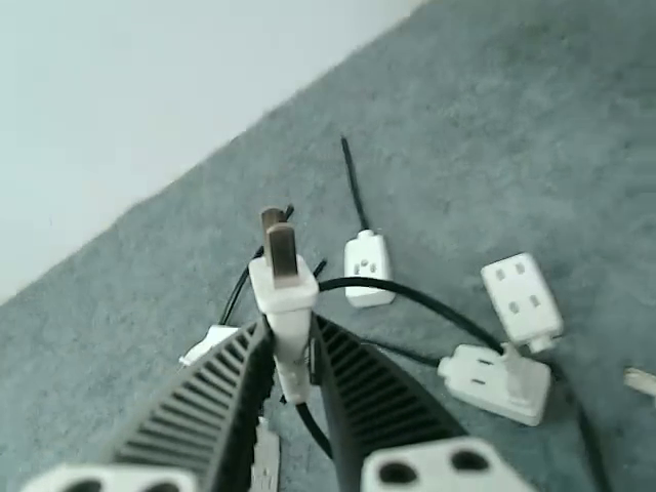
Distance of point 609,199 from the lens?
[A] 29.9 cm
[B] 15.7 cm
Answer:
A
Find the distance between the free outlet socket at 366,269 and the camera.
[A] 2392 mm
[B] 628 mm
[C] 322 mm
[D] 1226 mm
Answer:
C
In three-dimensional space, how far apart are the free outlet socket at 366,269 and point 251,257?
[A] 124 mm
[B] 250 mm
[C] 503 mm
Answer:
A
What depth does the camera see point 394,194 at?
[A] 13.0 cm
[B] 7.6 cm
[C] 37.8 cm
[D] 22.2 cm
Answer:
C
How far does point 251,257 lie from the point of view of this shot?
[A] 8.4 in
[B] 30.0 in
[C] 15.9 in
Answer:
C
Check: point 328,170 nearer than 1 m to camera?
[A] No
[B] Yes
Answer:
B
